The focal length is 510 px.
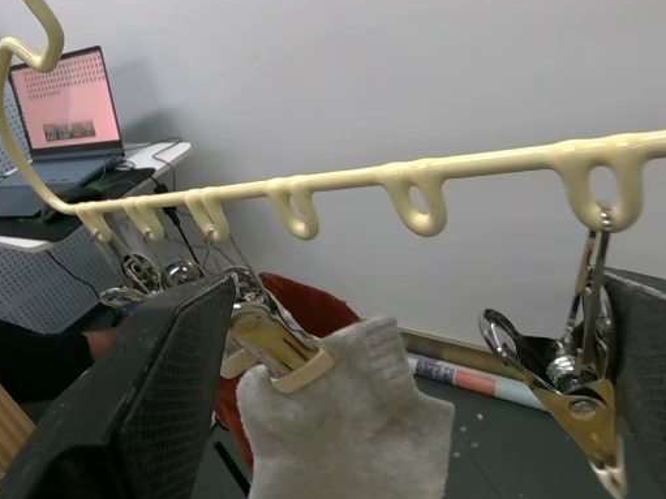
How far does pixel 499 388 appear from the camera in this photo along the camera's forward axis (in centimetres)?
108.2

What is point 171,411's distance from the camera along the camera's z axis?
75 mm

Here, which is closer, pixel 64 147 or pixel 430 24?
pixel 430 24

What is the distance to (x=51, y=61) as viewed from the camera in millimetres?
135

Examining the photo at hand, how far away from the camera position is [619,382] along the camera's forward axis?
0.291 ft

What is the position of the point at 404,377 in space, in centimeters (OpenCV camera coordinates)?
(2.4, 4.3, 17.3)

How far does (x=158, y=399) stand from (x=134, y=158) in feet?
3.774

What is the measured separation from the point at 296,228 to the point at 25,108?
4.560 ft

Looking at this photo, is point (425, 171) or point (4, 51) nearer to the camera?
point (425, 171)

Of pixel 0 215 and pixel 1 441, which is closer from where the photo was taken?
pixel 1 441

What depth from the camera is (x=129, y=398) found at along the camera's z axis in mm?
65

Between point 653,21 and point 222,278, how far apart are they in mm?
761

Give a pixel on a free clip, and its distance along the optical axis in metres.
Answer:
(574,387), 0.095 metres

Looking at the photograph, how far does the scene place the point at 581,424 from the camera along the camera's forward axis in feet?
0.320

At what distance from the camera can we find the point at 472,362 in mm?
1154

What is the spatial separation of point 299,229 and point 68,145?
50.00 inches

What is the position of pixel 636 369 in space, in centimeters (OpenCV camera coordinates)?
(5.2, 2.0, 8.4)

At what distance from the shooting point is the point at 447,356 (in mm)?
1192
